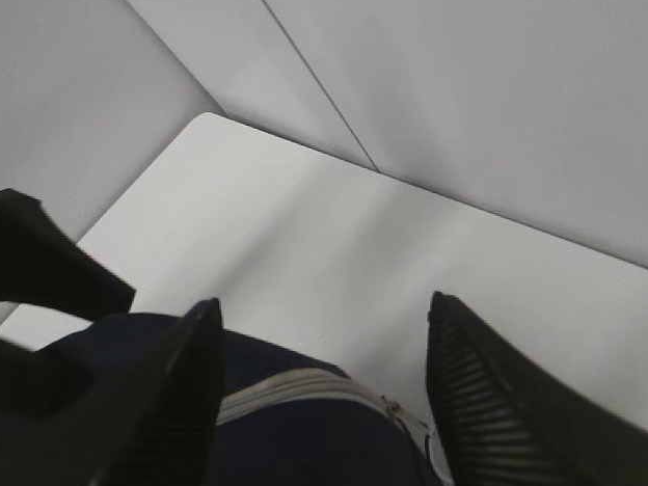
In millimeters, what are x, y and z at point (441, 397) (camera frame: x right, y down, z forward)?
(25, 32, 108)

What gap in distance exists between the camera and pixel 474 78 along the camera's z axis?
0.269 metres

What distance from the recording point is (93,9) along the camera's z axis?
66.7 centimetres

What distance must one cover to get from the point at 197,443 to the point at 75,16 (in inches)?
28.01

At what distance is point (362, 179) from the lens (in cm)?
49.3

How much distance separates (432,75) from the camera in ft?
0.963

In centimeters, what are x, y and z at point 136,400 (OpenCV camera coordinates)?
(-2.8, 2.3, 7.8)

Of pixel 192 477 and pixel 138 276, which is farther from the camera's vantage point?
pixel 138 276

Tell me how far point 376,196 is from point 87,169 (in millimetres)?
477

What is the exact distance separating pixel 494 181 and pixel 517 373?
0.937ft

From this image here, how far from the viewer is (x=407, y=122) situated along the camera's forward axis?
367mm

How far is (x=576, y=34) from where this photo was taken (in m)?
0.199

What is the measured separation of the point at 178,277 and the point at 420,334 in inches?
12.52

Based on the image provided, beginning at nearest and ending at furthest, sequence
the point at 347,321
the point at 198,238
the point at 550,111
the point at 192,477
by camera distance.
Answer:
the point at 192,477 → the point at 550,111 → the point at 347,321 → the point at 198,238

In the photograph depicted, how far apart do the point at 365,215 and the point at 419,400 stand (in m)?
0.183

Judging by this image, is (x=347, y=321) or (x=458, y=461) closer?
(x=458, y=461)

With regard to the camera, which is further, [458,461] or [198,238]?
[198,238]

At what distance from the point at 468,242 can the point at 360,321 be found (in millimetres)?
103

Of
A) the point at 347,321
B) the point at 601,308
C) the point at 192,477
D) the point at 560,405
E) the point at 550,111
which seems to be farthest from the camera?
the point at 347,321

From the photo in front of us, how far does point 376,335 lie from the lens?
1.256 ft

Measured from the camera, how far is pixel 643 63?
0.189 meters

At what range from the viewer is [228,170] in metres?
0.653

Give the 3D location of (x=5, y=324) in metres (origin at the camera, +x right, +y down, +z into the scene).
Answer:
(-0.459, 0.117, 0.751)
